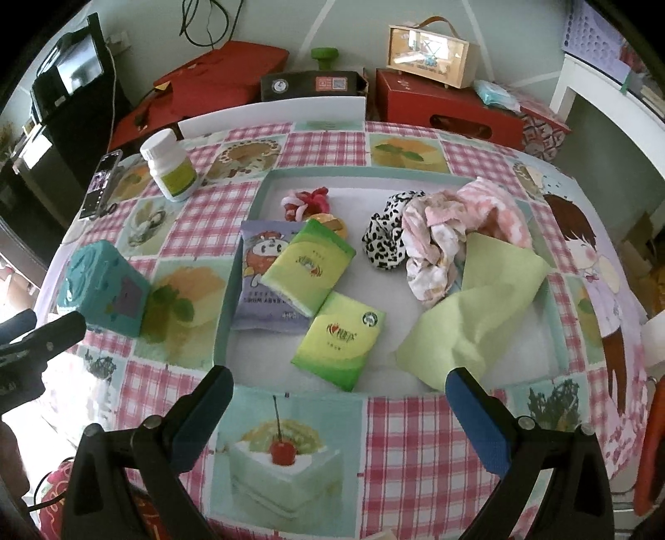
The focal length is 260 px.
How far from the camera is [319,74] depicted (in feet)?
1.102

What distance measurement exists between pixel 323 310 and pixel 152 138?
313mm

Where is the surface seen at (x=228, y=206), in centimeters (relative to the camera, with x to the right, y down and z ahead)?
(-13.3, -10.7, 28.2)

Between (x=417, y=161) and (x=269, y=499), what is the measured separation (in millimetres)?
409

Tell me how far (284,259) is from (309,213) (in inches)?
3.17

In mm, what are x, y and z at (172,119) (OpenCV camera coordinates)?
(-375, -396, 390)

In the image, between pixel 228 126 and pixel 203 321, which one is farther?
pixel 228 126

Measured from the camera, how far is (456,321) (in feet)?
0.565

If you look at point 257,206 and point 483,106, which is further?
point 483,106

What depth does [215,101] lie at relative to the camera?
1.183 feet

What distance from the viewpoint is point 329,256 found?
19.1cm

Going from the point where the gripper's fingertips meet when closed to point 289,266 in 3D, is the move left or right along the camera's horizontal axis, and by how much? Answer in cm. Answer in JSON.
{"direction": "left", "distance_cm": 3.5}

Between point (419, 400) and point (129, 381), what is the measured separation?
0.273 metres

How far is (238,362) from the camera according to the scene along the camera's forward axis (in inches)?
7.54

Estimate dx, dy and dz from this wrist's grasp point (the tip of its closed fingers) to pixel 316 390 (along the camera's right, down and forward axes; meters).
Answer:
(-0.016, 0.036, 0.053)

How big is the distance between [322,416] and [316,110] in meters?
0.479

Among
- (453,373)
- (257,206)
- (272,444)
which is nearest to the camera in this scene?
(453,373)

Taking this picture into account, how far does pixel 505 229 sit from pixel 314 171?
0.208 metres

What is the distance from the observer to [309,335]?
0.581ft

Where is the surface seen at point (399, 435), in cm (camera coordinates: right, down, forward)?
(4.6, 10.4, 16.3)

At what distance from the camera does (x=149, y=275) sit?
23.9 cm

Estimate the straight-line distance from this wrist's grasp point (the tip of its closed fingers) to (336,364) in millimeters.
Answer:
39

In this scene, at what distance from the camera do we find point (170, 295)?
0.226 metres

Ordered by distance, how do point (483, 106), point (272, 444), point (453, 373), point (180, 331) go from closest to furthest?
point (453, 373)
point (272, 444)
point (180, 331)
point (483, 106)

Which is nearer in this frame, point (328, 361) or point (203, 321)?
point (328, 361)

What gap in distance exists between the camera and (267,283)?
178mm

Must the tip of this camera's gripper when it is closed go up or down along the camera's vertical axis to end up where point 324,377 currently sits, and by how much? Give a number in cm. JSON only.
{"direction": "down", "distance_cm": 2.0}
